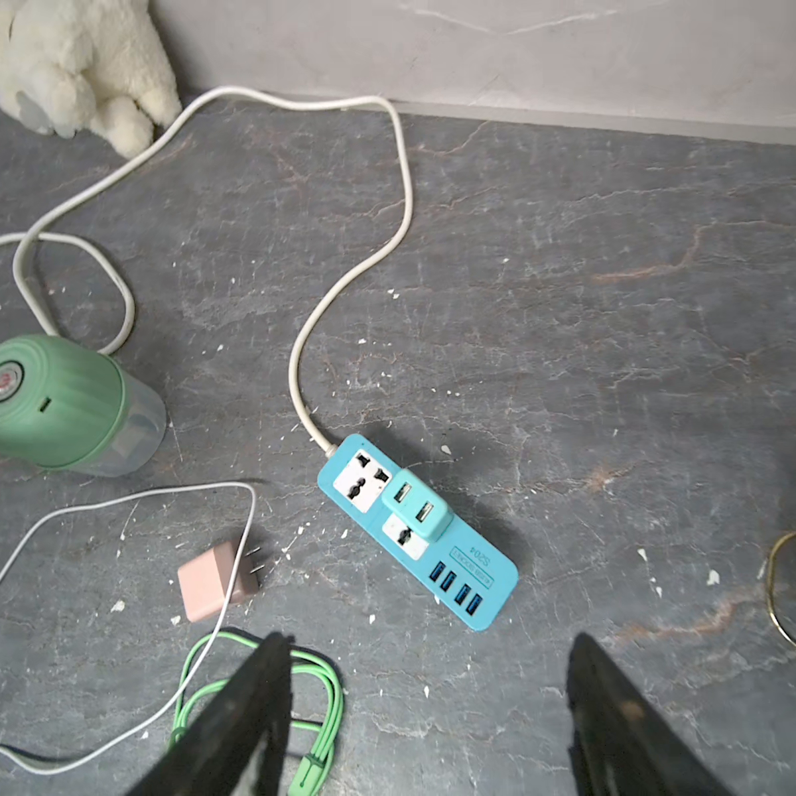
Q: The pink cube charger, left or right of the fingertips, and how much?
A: left: 6.6 inches
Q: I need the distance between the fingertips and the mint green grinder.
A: 12.9 inches
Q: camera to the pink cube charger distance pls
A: 12.9 inches
